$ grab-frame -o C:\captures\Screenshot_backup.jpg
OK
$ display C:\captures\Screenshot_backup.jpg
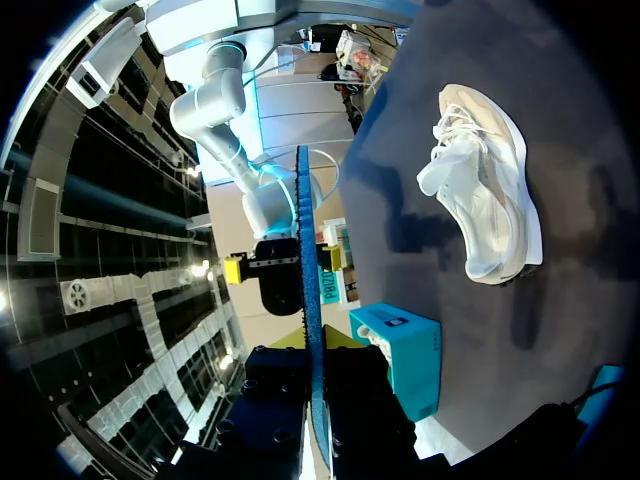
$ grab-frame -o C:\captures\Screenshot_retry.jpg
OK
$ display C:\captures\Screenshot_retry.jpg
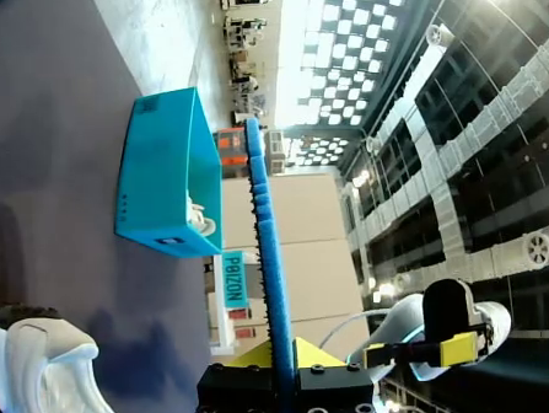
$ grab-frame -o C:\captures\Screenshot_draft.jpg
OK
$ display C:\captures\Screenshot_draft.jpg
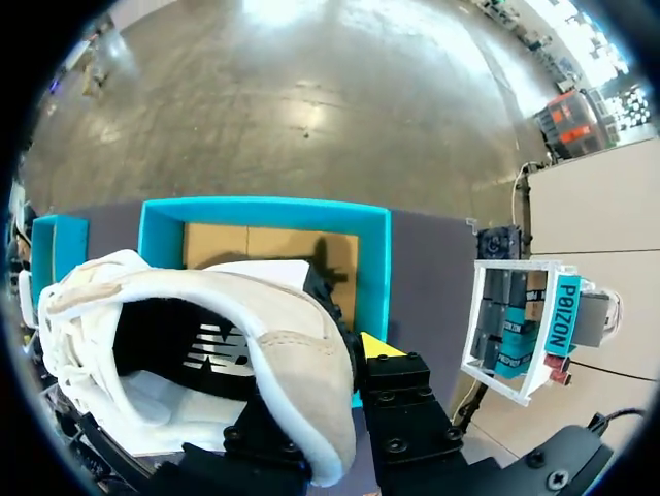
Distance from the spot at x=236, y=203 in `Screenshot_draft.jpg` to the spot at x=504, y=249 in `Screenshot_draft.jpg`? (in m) Approximately 1.51 meters.
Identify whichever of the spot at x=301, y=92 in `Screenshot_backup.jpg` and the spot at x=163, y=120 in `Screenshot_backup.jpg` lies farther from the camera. I'd go with the spot at x=163, y=120 in `Screenshot_backup.jpg`.
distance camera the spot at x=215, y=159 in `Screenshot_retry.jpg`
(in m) Estimated at 0.79 meters.
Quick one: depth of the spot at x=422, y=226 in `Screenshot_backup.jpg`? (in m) I'd estimate 0.45 meters.
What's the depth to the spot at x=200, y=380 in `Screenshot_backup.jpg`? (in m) About 5.36 meters.
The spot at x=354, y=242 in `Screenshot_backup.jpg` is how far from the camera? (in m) The camera is 1.02 meters from the spot at x=354, y=242 in `Screenshot_backup.jpg`.
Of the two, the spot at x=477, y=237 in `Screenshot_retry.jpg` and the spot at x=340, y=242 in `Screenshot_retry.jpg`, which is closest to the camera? That would be the spot at x=340, y=242 in `Screenshot_retry.jpg`.
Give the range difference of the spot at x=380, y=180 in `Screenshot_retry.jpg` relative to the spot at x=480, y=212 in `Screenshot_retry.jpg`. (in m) Roughly 3.61 meters farther from the camera.
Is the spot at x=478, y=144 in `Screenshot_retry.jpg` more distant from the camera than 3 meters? yes
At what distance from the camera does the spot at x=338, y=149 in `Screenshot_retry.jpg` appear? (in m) Around 8.79 meters.
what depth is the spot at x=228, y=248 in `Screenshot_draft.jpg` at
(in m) 0.37 meters, roughly.
